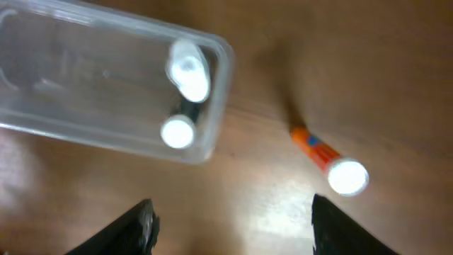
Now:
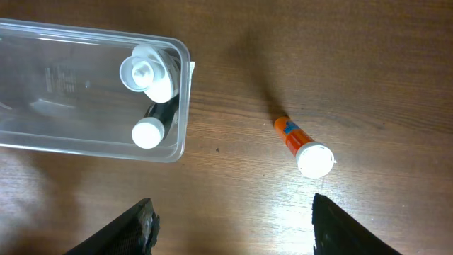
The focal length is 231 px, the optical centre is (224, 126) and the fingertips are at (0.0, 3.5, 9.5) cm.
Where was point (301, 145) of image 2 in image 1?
[330, 159]
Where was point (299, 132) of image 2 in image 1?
[325, 145]
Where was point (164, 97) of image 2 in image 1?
[199, 96]
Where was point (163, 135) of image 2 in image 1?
[194, 135]
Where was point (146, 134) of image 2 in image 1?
[178, 133]
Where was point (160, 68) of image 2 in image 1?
[200, 66]
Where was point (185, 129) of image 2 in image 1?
[215, 131]
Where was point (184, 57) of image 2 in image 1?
[226, 57]
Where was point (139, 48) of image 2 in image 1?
[182, 42]
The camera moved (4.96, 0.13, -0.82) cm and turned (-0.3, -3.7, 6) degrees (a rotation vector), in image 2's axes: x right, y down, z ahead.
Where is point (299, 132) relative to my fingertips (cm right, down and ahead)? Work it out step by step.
Match in image 1: (325, 145)
Lens distortion: small
Corrected for the turn = (325, 145) rotated by (0.3, 3.7, -6) degrees = (345, 133)
Disparity in x = 345 − 299 = 46 px
Pixels from centre = 345 − 224 = 121 px
Depth = (focal length × move right − pixels from centre × move ahead) ÷ disparity = (231 × 4.96 − 121 × (-0.82)) ÷ 46 = (1145.76 − (-99.22)) ÷ 46 = 1244.98 ÷ 46 = 27.1 cm
Right of the camera = (x − centre x) × depth ÷ focal length = (299 − 224) × 27.1 ÷ 231 = 8.8 cm
Down from the camera = (y − centre y) × depth ÷ focal length = (132 − 126) × 27.1 ÷ 231 = 0.7 cm
Offset = (right, down, depth) − fingertips = (8.8, 0.7, 27.1) − (0.0, 3.5, 9.5) = (8.8, -2.8, 17.6) cm
If I closed now, would that point be between the fingertips? no
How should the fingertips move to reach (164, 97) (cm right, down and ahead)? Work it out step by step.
Match in image 1: (199, 96)
Lens distortion: small
Corrected for the turn = (199, 96) rotated by (0.3, 3.7, -6) degrees = (211, 97)
Disparity in x = 211 − 164 = 47 px
Pixels from centre = 211 − 224 = -13 px
Depth = (focal length × move right − pixels from centre × move ahead) ÷ disparity = (231 × 4.96 − (-13) × (-0.82)) ÷ 47 = (1145.76 − 10.66) ÷ 47 = 1135.1 ÷ 47 = 24.2 cm
Right of the camera = (x − centre x) × depth ÷ focal length = (164 − 224) × 24.2 ÷ 231 = -6.3 cm
Down from the camera = (y − centre y) × depth ÷ focal length = (97 − 126) × 24.2 ÷ 231 = -3.0 cm
Offset = (right, down, depth) − fingertips = (-6.3, -3.0, 24.2) − (0.0, 3.5, 9.5) = (-6.3, -6.5, 14.7) cm
If I closed now, would that point be between the fingertips? no
